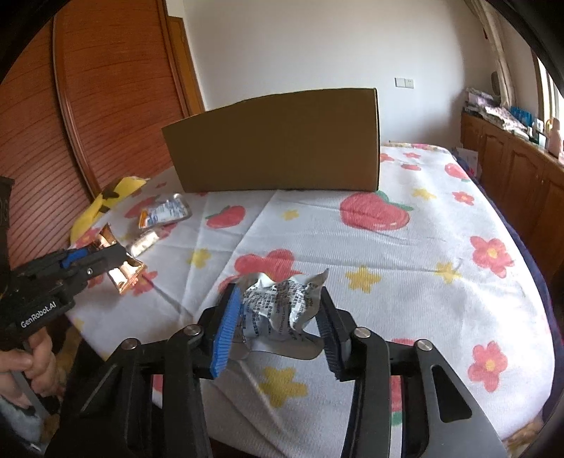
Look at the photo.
Prompt: Depth to the spot at 99,237, please.
Response: 0.14 m

Prompt: How far back from the lens is the spot at 377,70?
Response: 1.29 m

Prompt: Find the depth of the spot at 393,121.
Response: 1.53 m

Prompt: 1.3 m: is the spot at 279,86 farther than that from the camera? Answer yes or no.
Response: yes

Prompt: Find which of the spot at 258,47 and the spot at 364,330 lies farther from the camera.
Response: the spot at 258,47

Prompt: Estimate the camera's range to the spot at 346,173.
Response: 0.24 m

